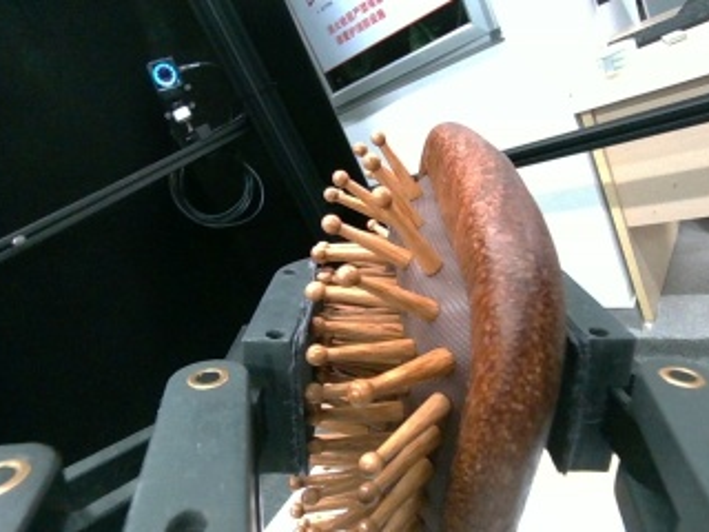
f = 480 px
Input: Based on this photo, what's the distance between pixel (417, 154) and the hairbrush at (492, 333)? I need it in cm. Leave out the unit.
Output: 148.2
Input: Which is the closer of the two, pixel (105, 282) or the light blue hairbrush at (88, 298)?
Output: no light blue hairbrush in this image
